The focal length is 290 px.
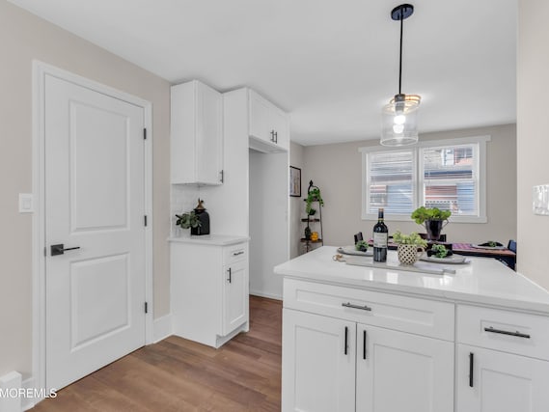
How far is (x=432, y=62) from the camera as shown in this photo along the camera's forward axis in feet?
8.03

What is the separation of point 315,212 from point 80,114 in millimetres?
4115

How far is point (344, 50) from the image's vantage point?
89.2 inches

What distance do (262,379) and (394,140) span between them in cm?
198

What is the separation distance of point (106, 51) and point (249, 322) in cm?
282

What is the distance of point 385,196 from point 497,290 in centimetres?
419

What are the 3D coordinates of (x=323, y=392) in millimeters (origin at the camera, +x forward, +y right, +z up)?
(1450, 245, -931)

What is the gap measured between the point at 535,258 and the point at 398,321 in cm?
64

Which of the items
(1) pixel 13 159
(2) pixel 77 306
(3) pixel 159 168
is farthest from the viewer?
(3) pixel 159 168

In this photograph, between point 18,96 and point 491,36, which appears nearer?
point 18,96

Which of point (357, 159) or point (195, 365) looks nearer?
point (195, 365)

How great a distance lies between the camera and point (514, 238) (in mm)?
4392

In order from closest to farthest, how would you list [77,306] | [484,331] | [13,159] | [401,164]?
[484,331] → [13,159] → [77,306] → [401,164]

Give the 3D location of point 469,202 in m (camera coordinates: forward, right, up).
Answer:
(4.62, 3.08, 0.06)

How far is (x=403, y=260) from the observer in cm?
157

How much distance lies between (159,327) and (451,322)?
2383mm

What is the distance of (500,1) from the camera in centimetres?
172

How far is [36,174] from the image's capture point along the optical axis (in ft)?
5.95

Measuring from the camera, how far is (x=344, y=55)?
2.34 meters

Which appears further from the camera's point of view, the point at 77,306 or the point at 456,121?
the point at 456,121

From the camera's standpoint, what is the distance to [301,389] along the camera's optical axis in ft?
4.94

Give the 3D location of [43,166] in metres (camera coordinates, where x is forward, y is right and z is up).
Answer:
(1.85, -1.50, 0.26)

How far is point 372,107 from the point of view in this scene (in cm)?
359
